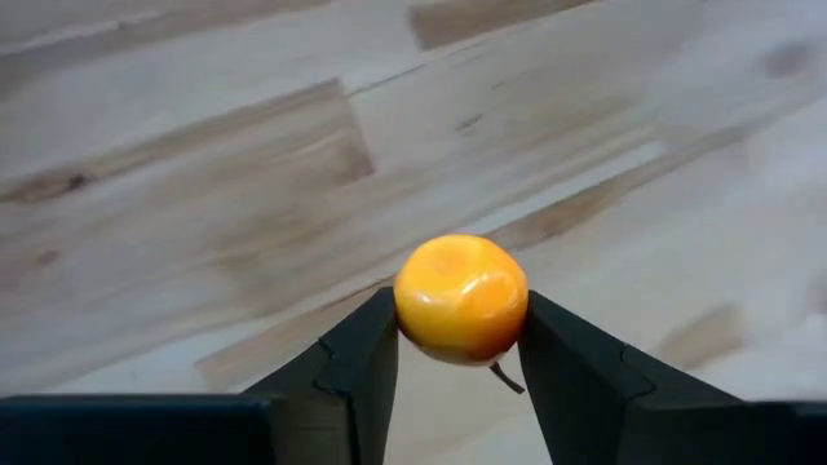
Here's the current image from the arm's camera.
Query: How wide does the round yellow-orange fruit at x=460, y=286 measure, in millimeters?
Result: 29 millimeters
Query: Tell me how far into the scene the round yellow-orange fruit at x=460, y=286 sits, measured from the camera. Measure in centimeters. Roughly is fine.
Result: 9 centimeters
